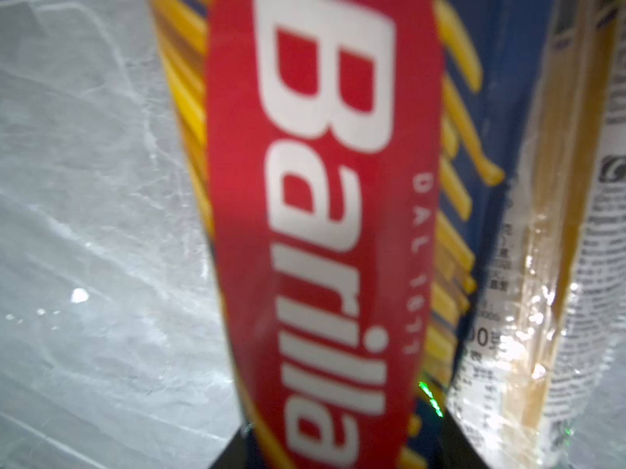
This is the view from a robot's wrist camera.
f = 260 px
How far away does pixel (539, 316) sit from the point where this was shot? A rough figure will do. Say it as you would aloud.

Eight centimetres

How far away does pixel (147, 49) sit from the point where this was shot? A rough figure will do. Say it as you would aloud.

Twelve centimetres

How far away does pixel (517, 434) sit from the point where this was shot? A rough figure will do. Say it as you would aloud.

Ten centimetres

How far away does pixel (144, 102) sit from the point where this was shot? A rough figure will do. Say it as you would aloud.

Twelve centimetres

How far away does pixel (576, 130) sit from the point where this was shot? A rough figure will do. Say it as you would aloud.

Six centimetres

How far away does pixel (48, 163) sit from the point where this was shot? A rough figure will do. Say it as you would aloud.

Fifteen centimetres

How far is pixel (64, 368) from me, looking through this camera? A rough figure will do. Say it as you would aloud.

Twenty-one centimetres

